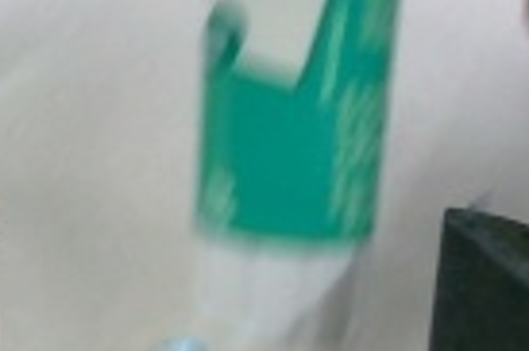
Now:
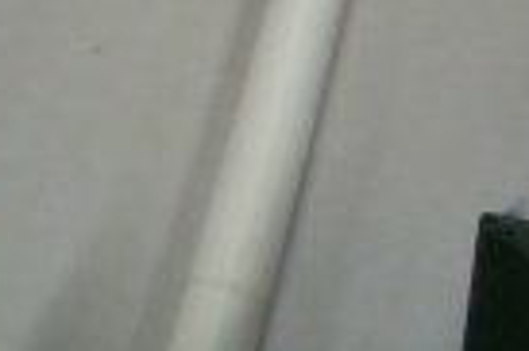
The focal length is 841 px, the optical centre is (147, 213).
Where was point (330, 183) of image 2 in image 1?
out of view
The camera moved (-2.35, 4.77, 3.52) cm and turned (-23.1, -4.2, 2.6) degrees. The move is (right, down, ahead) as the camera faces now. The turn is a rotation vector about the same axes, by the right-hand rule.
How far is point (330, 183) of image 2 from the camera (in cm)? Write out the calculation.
Same point in image 1: out of view, so can't triangulate
Estimated depth ≈ 14.3 cm
